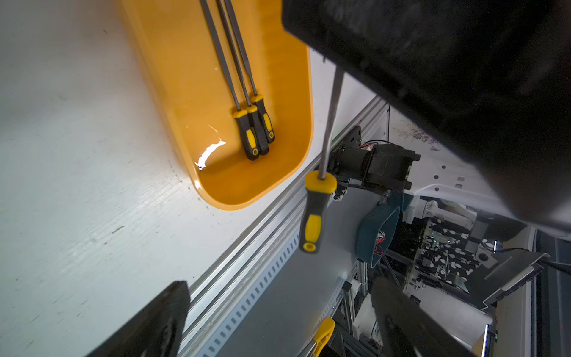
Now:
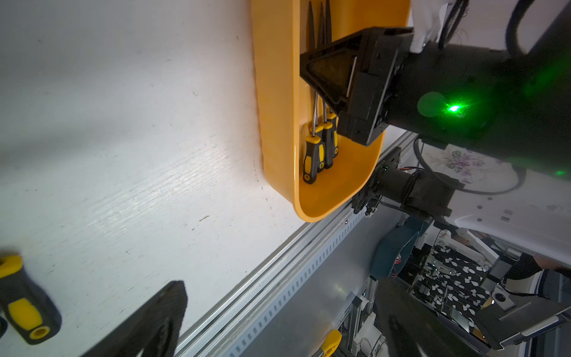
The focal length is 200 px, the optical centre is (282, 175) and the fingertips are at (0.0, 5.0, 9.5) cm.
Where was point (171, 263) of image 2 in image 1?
[85, 282]
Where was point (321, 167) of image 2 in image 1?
[255, 153]
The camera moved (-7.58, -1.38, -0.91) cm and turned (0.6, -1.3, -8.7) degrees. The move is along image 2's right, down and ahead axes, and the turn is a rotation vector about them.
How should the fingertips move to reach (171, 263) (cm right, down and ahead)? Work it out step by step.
In image 1: (85, 282)
Lens distortion: small
Corrected for the turn = (85, 282) rotated by (-0.6, 1.3, 8.7) degrees = (79, 252)
Disparity in x = 79 - 171 = -92 px
Pixels from centre = 79 - 282 = -203 px
Depth = (focal length * move right - pixels from centre * move ahead) / disparity = (200 * (-7.58) - (-203) * (-0.91)) / (-92) = (-1516 - 184.73) / (-92) = -1700.73 / (-92) = 18.5 cm
Right of the camera ≈ -10.3 cm
Down from the camera ≈ 7.6 cm
Offset = (right, down, depth) - fingertips = (-10.3, 7.6, 18.5) - (0.0, 5.0, 9.5) = (-10.3, 2.6, 9.0) cm
Between the fingers? no
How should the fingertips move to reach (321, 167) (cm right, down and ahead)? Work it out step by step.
In image 1: (255, 153)
Lens distortion: small
Corrected for the turn = (255, 153) rotated by (-0.6, 1.3, 8.7) degrees = (263, 152)
Disparity in x = 263 - 321 = -58 px
Pixels from centre = 263 - 282 = -19 px
Depth = (focal length * move right - pixels from centre * move ahead) / disparity = (200 * (-7.58) - (-19) * (-0.91)) / (-58) = (-1516 - 17.29) / (-58) = -1533.29 / (-58) = 26.4 cm
Right of the camera = (x - centre x) * depth / focal length = (321 - 282) * 26.4 / 200 = 5.1 cm
Down from the camera = (y - centre y) * depth / focal length = (167 - 175) * 26.4 / 200 = -1.1 cm
Offset = (right, down, depth) - fingertips = (5.1, -1.1, 26.4) - (0.0, 5.0, 9.5) = (5.1, -6.1, 16.9) cm
Between the fingers? no
